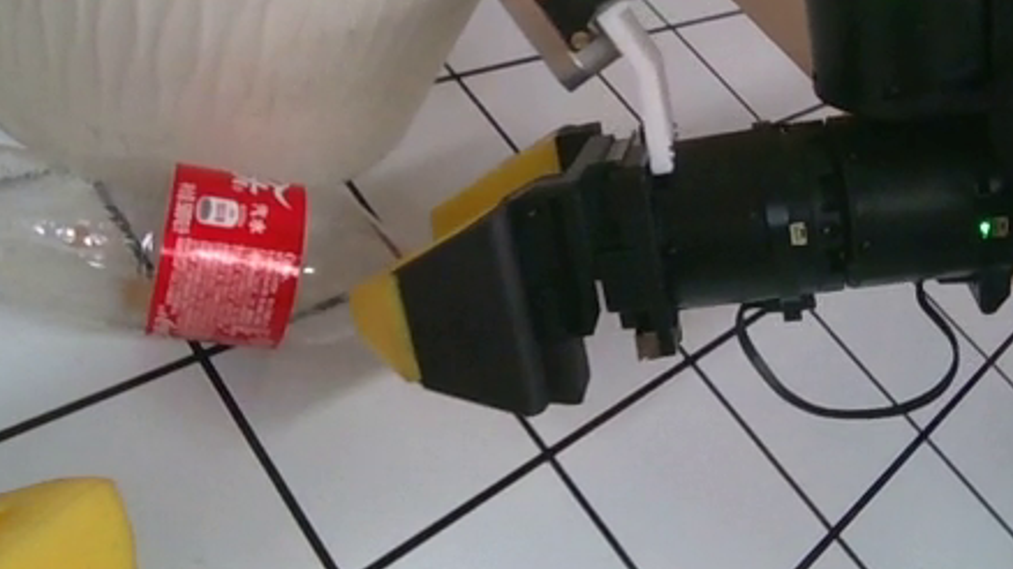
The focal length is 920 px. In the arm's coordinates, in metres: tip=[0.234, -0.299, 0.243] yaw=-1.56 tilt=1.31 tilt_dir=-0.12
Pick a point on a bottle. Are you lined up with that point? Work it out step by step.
Bottle: at (204, 255)
Going straight down, the gripper lands: below the picture
Gap right in the picture ≈ -0.052 m
Gap up in the picture ≈ 0.162 m
Picture right, in the arm's axes = (cos(yaw), sin(yaw)) = (cos(-1.56), sin(-1.56)) = (0.011, -1.000)
Picture up, in the arm's axes = (-sin(yaw), cos(yaw)) = (1.000, 0.011)
Move = gap right · picture right + gap up · picture up = -0.052 · (0.011, -1.000) + 0.162 · (1.000, 0.011) = (0.161, 0.054) m
Target = tip + move = (0.234, -0.299) + (0.161, 0.054) = (0.395, -0.245) m
Length of the move = √(0.161² + 0.054²) = 0.170 m
Lined up (within 0.02 m)? 0.170 ≥ 0.02, so no
